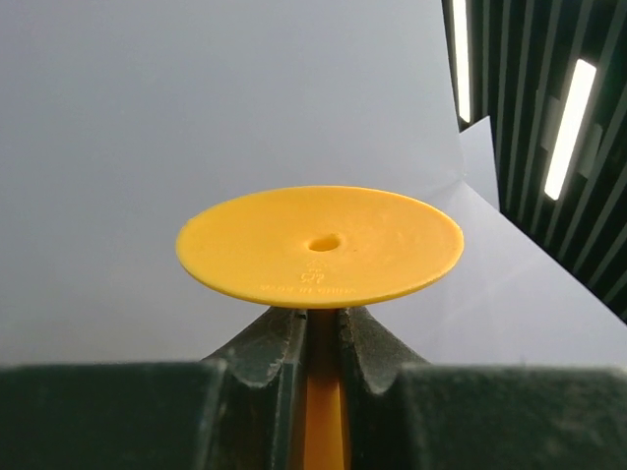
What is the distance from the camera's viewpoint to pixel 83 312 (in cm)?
70.6

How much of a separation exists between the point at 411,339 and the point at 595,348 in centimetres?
29.7

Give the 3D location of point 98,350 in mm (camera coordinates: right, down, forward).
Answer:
(-394, 213, 791)

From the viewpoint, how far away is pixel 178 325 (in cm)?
84.8

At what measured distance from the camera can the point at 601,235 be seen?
254.7 centimetres

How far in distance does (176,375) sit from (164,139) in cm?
57.1

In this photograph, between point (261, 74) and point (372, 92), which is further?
point (372, 92)

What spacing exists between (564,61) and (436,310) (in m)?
2.020

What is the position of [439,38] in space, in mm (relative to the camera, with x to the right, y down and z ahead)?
(196, -305, 653)

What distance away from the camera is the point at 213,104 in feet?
1.815

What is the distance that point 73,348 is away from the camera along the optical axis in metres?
0.756

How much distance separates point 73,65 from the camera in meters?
0.452

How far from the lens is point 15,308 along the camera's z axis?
2.083 feet

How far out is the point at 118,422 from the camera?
31mm

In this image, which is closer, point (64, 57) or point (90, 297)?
point (64, 57)

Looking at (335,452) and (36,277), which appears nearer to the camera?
(335,452)

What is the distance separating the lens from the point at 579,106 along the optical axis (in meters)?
2.144

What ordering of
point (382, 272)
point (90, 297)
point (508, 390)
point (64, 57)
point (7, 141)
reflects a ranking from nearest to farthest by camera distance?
point (508, 390)
point (382, 272)
point (64, 57)
point (7, 141)
point (90, 297)

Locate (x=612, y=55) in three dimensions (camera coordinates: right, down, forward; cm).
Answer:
(136.0, -81.6, 186.3)

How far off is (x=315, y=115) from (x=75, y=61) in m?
0.314

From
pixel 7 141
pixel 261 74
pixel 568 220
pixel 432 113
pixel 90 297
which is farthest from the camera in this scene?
pixel 568 220

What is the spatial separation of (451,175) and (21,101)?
76.4cm

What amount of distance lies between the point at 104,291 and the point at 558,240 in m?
3.077
